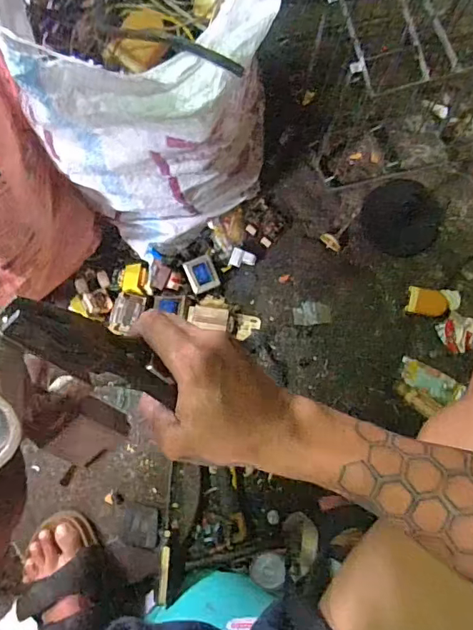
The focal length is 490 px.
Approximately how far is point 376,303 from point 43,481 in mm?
531

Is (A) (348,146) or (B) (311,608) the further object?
(A) (348,146)

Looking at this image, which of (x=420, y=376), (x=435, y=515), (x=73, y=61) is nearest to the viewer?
(x=435, y=515)

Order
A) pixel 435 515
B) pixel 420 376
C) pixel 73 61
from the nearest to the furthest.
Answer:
pixel 435 515 < pixel 73 61 < pixel 420 376

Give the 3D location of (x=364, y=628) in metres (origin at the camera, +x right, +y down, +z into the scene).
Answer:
(0.103, 0.252, 0.395)

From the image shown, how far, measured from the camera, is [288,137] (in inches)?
30.63

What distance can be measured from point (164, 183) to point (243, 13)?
221 mm

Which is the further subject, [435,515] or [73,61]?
[73,61]

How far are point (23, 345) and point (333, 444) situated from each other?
0.180 meters

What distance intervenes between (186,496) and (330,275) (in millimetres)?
383

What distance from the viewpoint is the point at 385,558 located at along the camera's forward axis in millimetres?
396

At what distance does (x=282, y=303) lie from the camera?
0.745 metres

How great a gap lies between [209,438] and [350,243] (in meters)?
0.556

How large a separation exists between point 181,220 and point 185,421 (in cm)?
47.3

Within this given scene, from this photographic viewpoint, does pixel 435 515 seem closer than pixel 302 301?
Yes

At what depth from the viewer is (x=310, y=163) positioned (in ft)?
2.568

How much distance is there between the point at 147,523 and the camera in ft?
2.106

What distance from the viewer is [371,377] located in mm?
717

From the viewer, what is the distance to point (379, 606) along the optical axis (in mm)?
392

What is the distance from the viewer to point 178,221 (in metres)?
0.703

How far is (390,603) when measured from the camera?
38.7 cm

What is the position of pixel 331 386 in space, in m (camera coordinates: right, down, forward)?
(0.138, 0.105, 0.717)

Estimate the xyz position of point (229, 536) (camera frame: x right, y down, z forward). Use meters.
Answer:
(-0.009, 0.291, 0.645)
